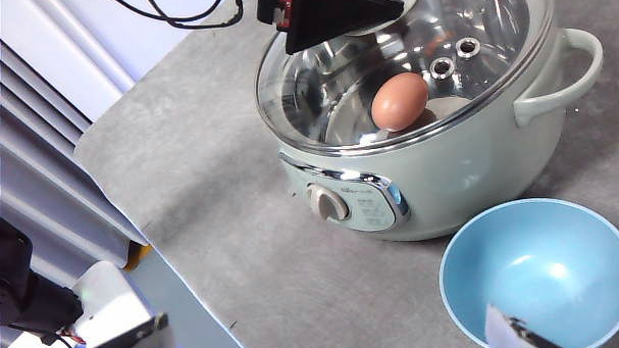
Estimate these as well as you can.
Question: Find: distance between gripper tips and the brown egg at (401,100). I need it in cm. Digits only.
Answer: 30.9

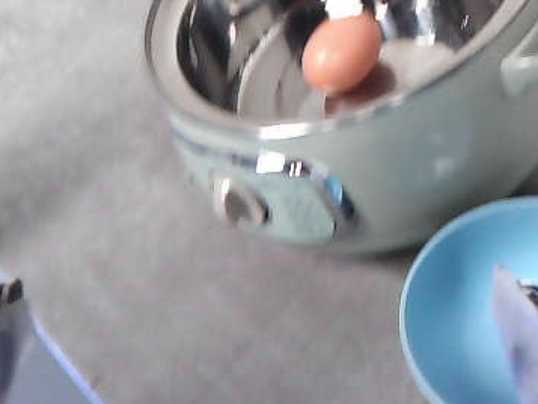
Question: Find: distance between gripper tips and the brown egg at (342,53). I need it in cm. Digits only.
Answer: 30.4

